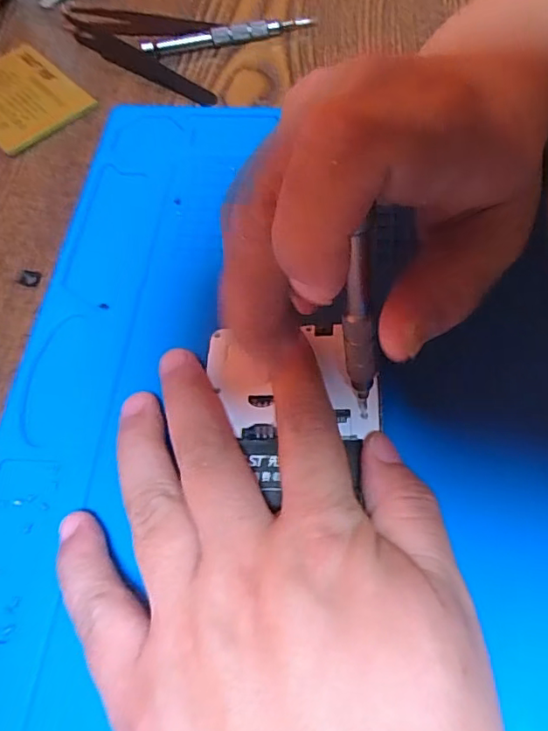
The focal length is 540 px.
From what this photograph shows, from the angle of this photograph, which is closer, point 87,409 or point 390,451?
point 390,451

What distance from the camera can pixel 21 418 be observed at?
23.7 cm

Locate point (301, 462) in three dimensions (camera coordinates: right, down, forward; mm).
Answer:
(11, 31, 180)

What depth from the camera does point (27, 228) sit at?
280 mm

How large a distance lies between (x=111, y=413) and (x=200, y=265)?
2.97 inches

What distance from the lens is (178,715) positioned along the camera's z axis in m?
0.153

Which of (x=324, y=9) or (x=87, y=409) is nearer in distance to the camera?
(x=87, y=409)

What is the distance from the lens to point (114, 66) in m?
0.321

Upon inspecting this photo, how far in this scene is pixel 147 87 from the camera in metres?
0.312

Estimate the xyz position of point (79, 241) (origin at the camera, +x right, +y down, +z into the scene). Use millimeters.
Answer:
(-91, -62, 271)

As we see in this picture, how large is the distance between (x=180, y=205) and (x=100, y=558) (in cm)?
16.2

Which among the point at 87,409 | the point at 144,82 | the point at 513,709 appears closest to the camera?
the point at 513,709

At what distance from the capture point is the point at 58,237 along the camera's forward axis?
0.274m

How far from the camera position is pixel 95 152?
29.2cm

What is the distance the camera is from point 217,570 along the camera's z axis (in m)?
0.169

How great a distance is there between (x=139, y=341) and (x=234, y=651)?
0.436 feet

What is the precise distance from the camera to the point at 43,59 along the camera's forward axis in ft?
1.067

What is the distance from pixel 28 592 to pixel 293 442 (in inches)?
4.24

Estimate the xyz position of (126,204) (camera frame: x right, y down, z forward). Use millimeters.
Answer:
(-72, -83, 275)

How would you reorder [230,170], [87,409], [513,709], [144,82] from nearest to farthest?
1. [513,709]
2. [87,409]
3. [230,170]
4. [144,82]

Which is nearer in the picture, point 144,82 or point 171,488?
point 171,488

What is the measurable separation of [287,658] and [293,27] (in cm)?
32.7
